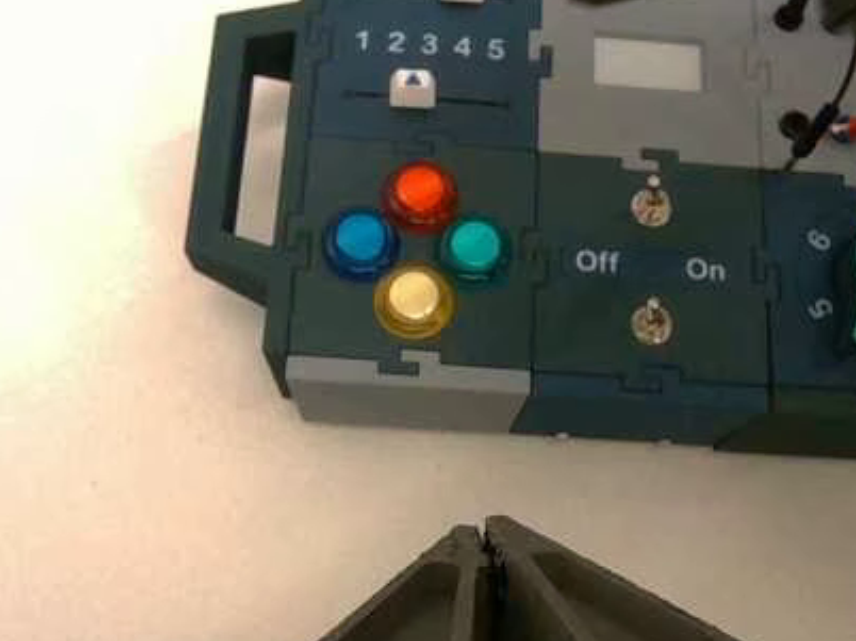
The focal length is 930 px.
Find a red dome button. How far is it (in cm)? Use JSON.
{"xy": [420, 203], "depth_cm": 38.1}
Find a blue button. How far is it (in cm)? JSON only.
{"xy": [365, 241], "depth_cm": 37.6}
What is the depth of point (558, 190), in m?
0.395
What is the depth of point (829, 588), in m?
0.443
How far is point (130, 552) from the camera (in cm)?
43.4
